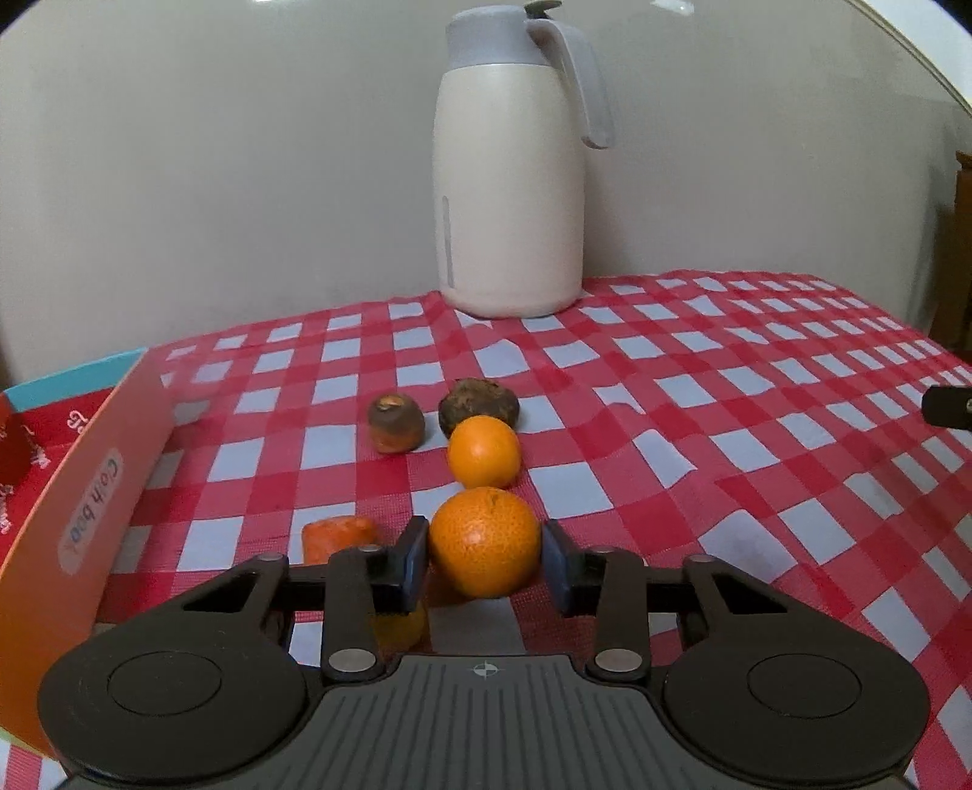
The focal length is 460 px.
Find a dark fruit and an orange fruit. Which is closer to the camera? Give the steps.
Dark fruit: pixel (471, 396), depth ≈ 22.5 cm
Orange fruit: pixel (484, 536), depth ≈ 12.6 cm
Comparison: 12.6 < 22.5
Closer: orange fruit
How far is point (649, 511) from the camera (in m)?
0.184
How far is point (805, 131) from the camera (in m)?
0.434
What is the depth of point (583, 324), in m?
0.349
